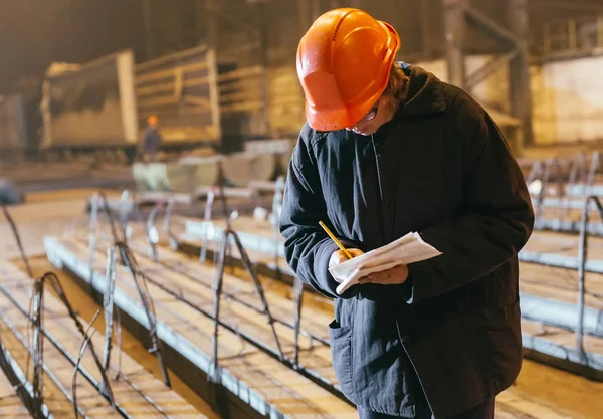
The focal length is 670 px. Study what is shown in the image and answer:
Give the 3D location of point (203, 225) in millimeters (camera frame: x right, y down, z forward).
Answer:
(-1099, 180, 7484)

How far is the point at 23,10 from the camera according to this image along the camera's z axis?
1620 centimetres

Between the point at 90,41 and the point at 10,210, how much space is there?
732cm

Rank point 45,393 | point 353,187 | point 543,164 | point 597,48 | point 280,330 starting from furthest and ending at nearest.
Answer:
point 597,48, point 543,164, point 280,330, point 45,393, point 353,187

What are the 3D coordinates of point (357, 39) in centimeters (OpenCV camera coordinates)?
(12, -36, 143)

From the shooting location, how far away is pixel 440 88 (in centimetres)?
145

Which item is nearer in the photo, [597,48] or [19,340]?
[19,340]

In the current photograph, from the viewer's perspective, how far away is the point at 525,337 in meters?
3.66

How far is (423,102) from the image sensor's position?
1427mm

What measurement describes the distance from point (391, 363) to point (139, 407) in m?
1.94

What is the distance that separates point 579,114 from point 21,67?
1520cm

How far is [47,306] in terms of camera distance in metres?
4.98

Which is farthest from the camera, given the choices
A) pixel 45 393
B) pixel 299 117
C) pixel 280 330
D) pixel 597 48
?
pixel 299 117

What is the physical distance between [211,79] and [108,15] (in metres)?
4.07

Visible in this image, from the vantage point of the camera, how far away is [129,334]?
507 cm

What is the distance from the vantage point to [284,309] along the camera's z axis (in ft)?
14.5

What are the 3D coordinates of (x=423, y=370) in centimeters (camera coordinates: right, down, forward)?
(26, 35, 144)

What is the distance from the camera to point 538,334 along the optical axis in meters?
3.62

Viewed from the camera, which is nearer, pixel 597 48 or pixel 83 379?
pixel 83 379

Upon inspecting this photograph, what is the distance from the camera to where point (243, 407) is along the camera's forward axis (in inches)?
130

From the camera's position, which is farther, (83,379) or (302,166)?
(83,379)

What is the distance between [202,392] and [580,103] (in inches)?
452

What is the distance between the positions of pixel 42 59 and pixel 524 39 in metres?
13.8
